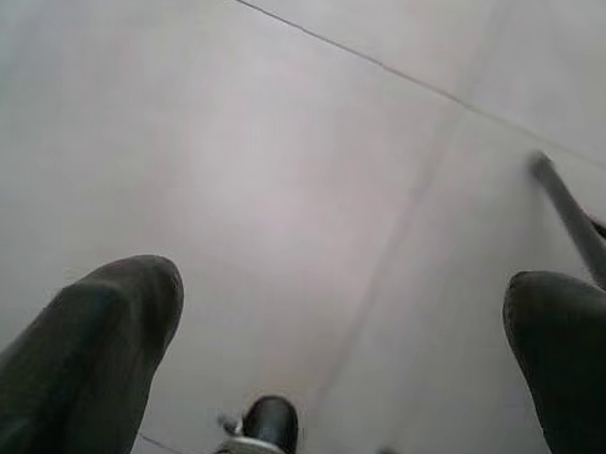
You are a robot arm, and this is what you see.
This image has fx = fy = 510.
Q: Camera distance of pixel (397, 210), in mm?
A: Roughly 634 millimetres.
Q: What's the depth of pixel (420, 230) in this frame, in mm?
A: Depth: 632 millimetres.
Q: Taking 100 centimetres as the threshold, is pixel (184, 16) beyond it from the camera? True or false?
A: false
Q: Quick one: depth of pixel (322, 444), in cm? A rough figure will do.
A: 62 centimetres, roughly.
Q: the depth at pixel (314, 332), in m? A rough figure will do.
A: Depth: 0.63 metres.
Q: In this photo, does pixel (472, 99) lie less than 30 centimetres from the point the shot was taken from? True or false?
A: false
